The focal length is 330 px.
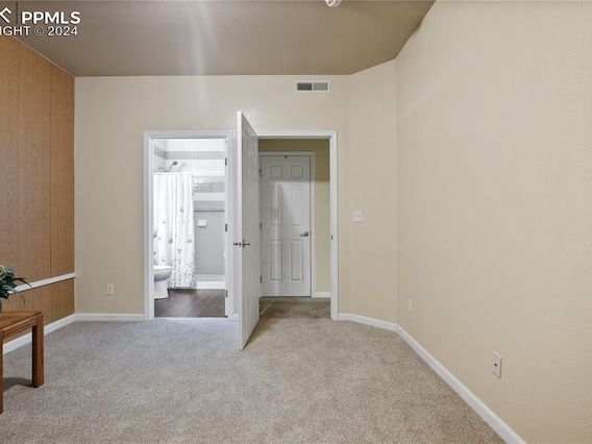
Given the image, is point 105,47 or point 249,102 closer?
point 105,47

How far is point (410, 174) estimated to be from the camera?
292 centimetres

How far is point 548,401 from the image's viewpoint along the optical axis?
4.55ft

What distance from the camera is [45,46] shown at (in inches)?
111

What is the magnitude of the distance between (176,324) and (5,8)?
2947mm

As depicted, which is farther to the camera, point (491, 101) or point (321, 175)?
point (321, 175)

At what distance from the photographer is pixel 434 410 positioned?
1.85 meters

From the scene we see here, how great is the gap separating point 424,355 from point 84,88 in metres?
4.18

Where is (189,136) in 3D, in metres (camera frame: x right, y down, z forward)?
(-1.16, -0.93, 3.53)

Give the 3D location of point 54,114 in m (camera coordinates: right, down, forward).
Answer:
(-2.37, -1.06, 3.17)

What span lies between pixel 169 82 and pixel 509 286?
11.7 ft

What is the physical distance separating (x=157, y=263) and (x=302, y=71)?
3.62 meters

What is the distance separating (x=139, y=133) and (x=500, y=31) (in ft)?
10.7

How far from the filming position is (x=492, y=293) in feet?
5.72

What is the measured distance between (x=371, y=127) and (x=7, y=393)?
11.6 feet

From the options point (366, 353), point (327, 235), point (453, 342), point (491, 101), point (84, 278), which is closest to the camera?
point (491, 101)

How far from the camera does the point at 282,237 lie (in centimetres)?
473

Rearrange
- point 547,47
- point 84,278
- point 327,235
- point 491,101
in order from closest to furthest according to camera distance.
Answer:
1. point 547,47
2. point 491,101
3. point 84,278
4. point 327,235

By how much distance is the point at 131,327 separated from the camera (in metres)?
3.25

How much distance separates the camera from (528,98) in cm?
149

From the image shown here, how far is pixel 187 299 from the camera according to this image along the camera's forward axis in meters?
4.51

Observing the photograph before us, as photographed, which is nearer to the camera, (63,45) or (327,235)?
(63,45)

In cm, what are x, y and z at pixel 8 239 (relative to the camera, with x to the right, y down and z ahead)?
(-234, 14, 261)
